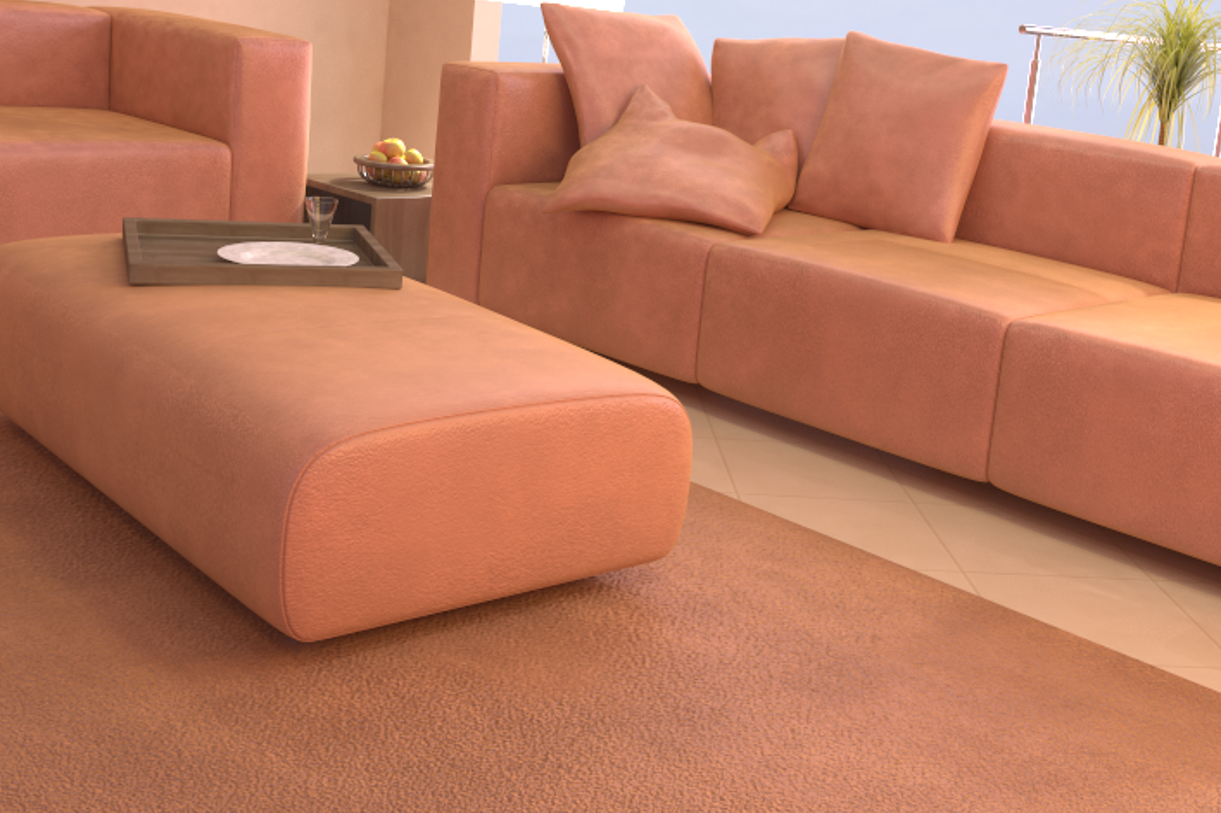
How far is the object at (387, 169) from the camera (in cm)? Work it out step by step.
Edges: (351, 159), (433, 170)
Actual size: about 23.4 cm
Size in the image = sqrt((433 - 351)^2 + (170 - 159)^2) = 83 px
Focal length: about 1530 px
Distance = focal length * actual size / size in the image = 1530 * 23.4 / 83 = 431.3 cm
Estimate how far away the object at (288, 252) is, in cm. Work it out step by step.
Edges: (217, 251), (358, 255)
Actual size: about 24.9 cm
Size in the image = sqrt((358 - 217)^2 + (255 - 251)^2) = 141 px
Distance = focal length * actual size / size in the image = 1530 * 24.9 / 141 = 270.2 cm
